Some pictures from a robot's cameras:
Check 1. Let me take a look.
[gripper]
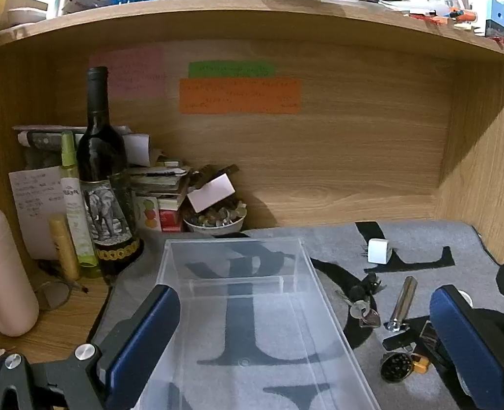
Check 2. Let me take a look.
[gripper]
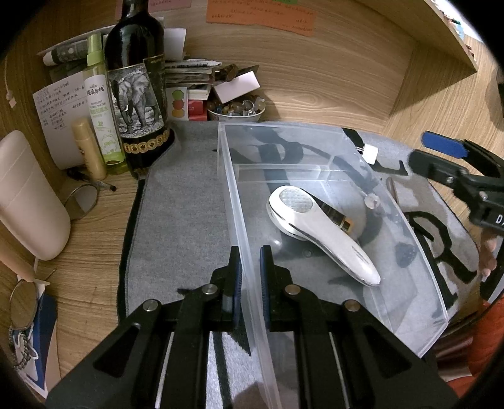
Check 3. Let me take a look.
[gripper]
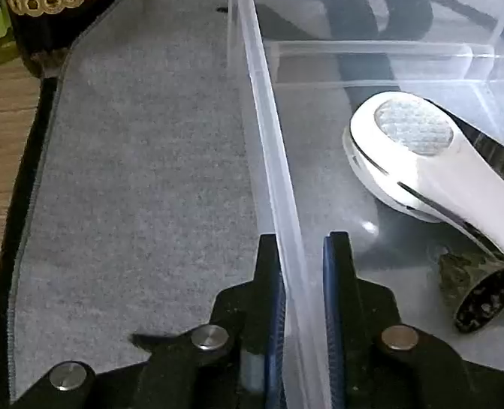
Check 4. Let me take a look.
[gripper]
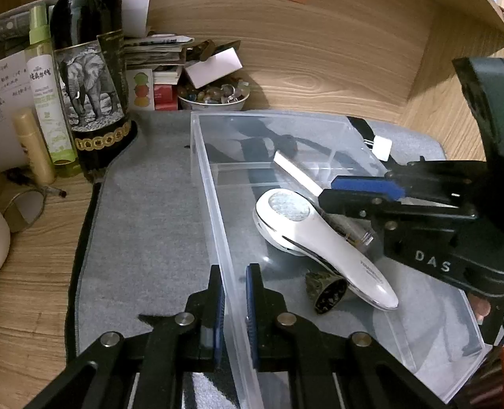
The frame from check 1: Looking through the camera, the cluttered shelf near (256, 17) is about 28.8 centimetres away.
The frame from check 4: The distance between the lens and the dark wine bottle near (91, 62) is 14.2 centimetres.
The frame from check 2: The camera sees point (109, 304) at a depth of 13.1 centimetres.
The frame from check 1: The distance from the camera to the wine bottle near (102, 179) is 33.8 centimetres.
